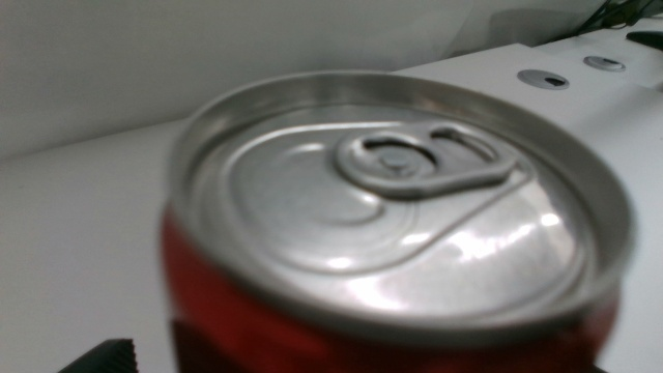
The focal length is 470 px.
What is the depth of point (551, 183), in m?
0.292
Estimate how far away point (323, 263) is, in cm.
22.4
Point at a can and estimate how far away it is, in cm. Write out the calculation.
Location: (468, 278)
Edges: (163, 222), (631, 222)
Apparent size = 631 − 163 = 468 px
Physical size ≈ 24.8 cm
Depth = focal length × physical size / apparent size = 470 × 24.8 / 468 = 24.9 cm
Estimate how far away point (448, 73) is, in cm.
48.5
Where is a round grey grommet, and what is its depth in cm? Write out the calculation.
Location: (544, 79)
Edges: (517, 74), (569, 84)
Apparent size = √((569 − 517)² + (84 − 74)²) = 53 px
Physical size ≈ 5.4 cm
Depth = focal length × physical size / apparent size = 470 × 5.4 / 53 = 47.9 cm
